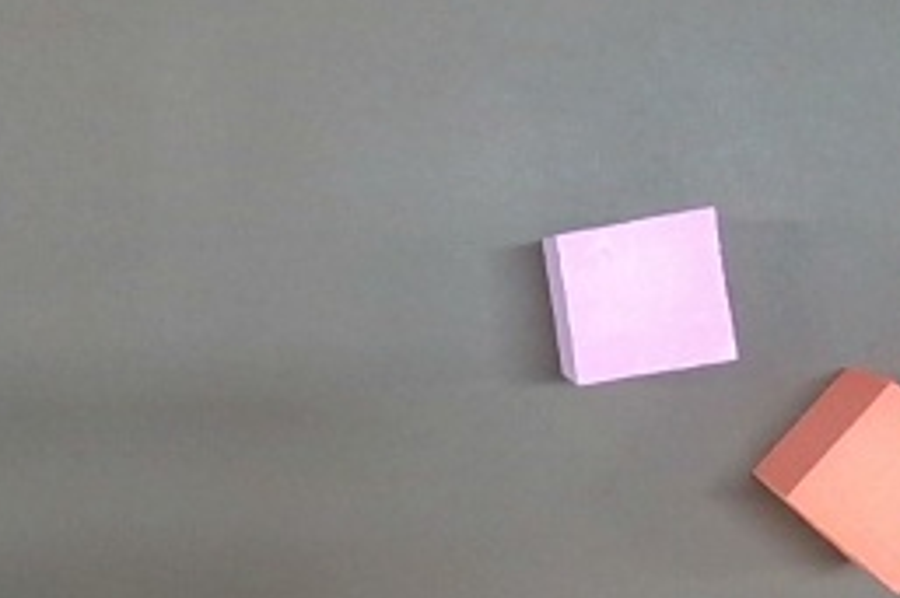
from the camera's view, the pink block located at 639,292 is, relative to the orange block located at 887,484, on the left.
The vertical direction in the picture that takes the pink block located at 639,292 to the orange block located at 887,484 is down.
